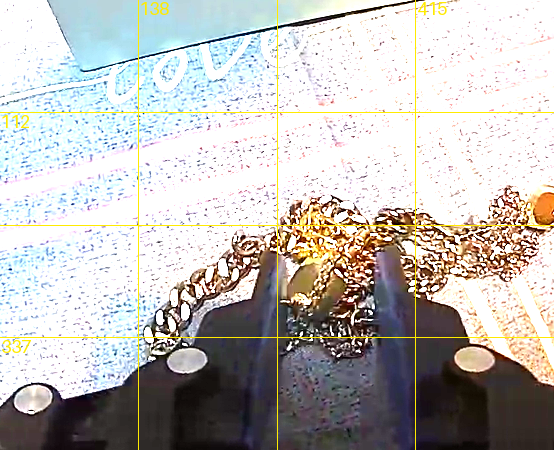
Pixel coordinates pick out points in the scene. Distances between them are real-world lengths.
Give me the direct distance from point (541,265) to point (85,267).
5.0 inches
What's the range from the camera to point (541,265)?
5.3 inches
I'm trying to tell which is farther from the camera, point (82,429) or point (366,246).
point (366,246)
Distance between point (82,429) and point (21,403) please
0.4 inches
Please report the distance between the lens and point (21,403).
2.9 inches
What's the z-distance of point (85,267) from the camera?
5.2 inches
